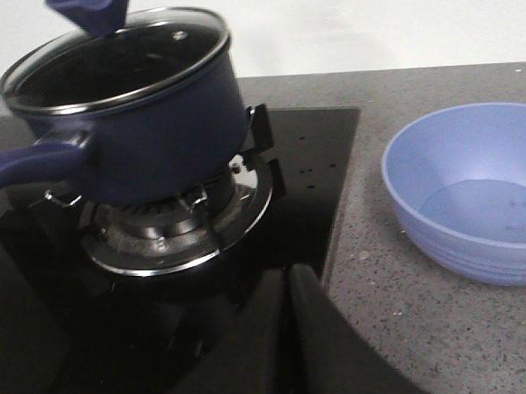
Operator: Suppose you stand behind the camera facing the same way. Which shoulder, left or right, is the purple lid knob farther from?
(a) right
(b) left
Robot: (a)
Operator: Dragging the purple lid knob to the left in the image: toward the centre or away from the centre?
(a) toward the centre
(b) away from the centre
Robot: (b)
Operator: To keep a napkin apart from the blue bowl at pixel <479, 175>, which side of the photo, left or right, should it be placed on?
(a) left
(b) right
Robot: (a)
Operator: If arms enter from the left and right edges of the photo and the nearer arm always does the grasp, should the left arm take the blue bowl at pixel <479, 175>?
(a) yes
(b) no
Robot: (b)
